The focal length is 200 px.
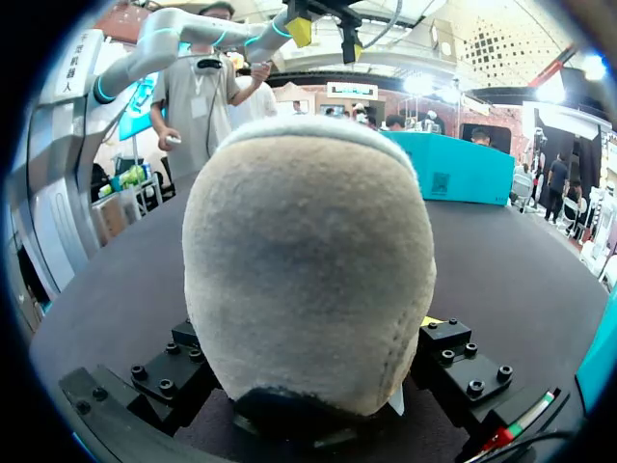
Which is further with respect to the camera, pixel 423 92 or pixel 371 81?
pixel 371 81

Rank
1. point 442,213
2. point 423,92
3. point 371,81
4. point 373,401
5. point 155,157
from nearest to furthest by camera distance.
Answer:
point 373,401, point 442,213, point 155,157, point 423,92, point 371,81

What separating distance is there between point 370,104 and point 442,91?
7.676 ft

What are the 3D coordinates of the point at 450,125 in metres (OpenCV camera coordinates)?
(3.722, -3.235, 4.378)

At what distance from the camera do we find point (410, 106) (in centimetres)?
470.3

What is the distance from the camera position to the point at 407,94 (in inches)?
179.02

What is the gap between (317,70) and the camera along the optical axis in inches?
190.74

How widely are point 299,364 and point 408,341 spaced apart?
31 mm

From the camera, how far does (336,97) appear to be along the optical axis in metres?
5.154

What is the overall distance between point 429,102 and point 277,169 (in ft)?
21.797

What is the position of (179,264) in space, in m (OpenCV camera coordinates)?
(-0.166, 0.032, 0.193)

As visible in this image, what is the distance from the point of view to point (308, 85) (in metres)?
5.123

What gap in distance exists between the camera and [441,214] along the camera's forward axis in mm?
310

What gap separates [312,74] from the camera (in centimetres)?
494.4

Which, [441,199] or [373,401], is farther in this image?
[441,199]

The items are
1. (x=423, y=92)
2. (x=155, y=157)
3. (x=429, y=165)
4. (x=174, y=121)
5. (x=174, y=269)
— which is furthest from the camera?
(x=423, y=92)

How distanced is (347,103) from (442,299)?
257.78 inches

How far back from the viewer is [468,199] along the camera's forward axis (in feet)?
1.231

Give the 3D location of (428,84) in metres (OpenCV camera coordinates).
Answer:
(3.102, -4.474, 4.072)

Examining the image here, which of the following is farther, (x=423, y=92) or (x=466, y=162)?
(x=423, y=92)

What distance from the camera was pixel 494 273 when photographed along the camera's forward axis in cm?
16.6

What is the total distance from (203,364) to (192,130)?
99.7 centimetres

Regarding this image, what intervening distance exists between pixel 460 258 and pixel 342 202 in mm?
222
